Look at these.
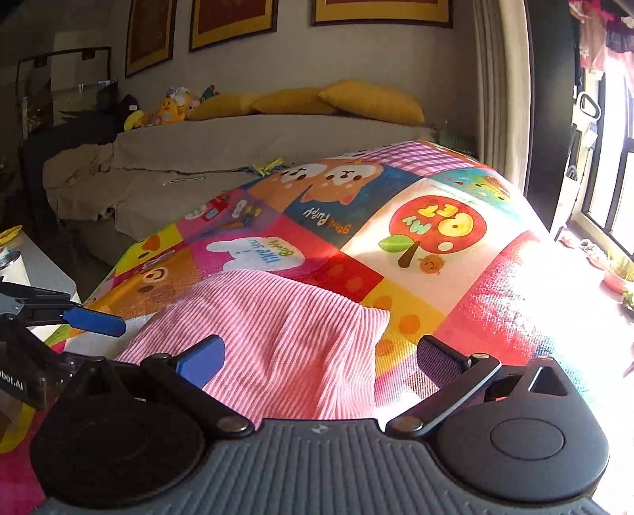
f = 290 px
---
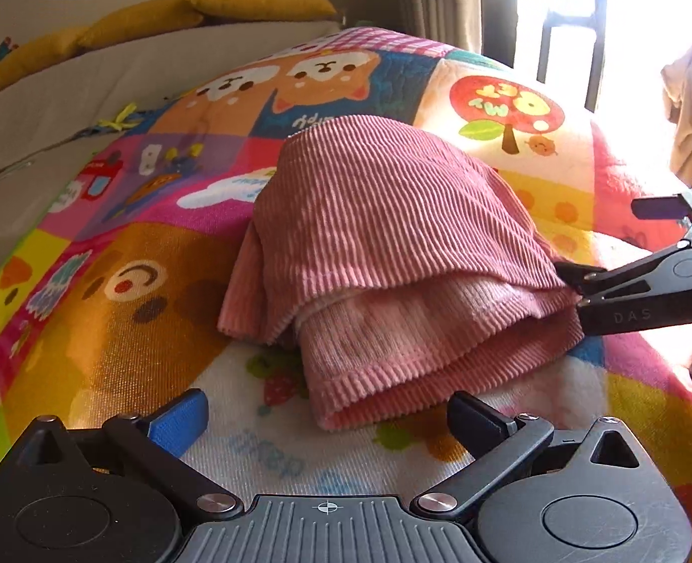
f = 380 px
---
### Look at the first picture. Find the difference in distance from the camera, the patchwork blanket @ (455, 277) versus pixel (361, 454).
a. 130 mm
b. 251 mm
b. 251 mm

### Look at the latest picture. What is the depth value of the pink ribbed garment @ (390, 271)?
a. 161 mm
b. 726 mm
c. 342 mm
a. 161 mm

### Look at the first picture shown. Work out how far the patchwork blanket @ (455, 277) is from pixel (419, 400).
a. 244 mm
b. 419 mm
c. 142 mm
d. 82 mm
c. 142 mm

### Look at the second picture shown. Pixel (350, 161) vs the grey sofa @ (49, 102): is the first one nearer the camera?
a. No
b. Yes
b. Yes

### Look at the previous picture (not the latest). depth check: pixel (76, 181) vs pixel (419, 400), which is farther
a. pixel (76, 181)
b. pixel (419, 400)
a. pixel (76, 181)

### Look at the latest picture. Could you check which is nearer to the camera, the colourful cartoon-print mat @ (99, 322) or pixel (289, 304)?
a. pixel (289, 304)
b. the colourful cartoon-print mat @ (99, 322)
a. pixel (289, 304)

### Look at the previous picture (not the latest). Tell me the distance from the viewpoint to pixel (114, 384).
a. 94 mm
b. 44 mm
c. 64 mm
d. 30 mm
c. 64 mm

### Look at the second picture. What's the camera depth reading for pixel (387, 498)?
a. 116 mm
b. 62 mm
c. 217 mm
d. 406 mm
b. 62 mm

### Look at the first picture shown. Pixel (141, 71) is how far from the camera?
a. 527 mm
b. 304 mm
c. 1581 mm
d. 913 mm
c. 1581 mm

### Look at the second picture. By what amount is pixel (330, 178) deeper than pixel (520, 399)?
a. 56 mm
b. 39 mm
b. 39 mm

